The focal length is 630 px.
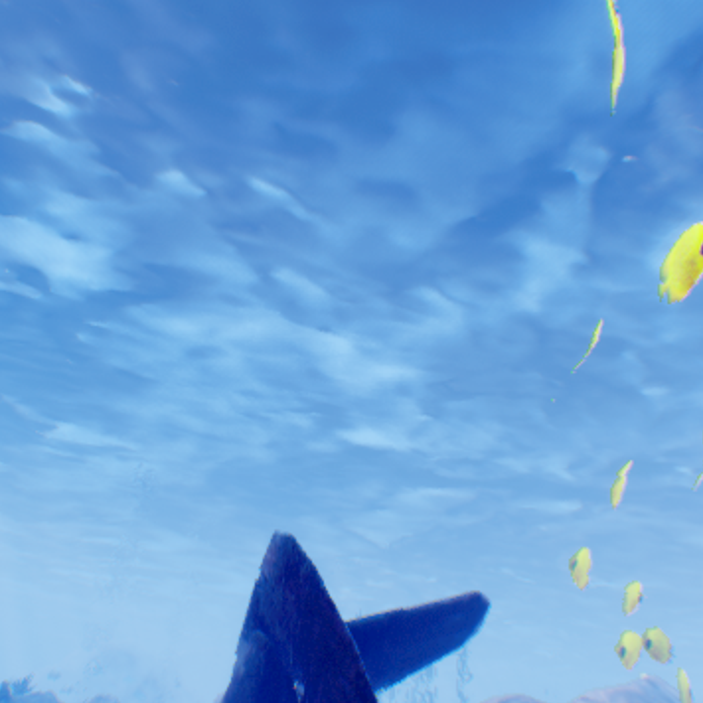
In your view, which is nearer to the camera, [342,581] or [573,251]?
[573,251]

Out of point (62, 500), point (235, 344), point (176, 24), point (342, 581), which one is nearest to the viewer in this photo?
point (176, 24)

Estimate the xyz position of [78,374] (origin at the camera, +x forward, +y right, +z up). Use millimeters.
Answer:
(20865, -9366, -787)

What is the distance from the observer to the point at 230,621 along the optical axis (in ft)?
192

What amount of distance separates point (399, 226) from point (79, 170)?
6.98 metres

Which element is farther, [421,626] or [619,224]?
[619,224]

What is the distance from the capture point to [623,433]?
20549mm

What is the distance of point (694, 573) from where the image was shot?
3134cm

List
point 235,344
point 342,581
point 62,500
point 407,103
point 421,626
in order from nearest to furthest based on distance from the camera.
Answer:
point 421,626
point 407,103
point 235,344
point 62,500
point 342,581

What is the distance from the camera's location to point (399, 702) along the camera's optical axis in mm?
65382

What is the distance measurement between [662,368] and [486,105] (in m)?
9.66

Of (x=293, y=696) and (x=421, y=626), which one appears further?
(x=421, y=626)

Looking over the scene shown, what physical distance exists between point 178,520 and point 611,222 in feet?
90.6

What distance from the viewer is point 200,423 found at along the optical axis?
2311 centimetres

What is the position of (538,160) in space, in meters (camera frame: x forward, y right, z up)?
(12.22, 3.43, 3.53)

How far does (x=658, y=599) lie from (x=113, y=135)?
120ft

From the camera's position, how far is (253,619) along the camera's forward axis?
5.72 meters

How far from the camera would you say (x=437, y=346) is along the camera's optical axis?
17.5m

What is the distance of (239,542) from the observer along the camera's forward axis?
117ft

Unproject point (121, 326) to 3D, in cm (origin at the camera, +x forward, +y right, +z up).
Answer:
(1819, -682, 71)

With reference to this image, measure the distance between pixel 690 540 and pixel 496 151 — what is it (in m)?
22.7

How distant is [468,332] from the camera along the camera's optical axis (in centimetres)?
1688

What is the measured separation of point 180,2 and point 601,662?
191 feet
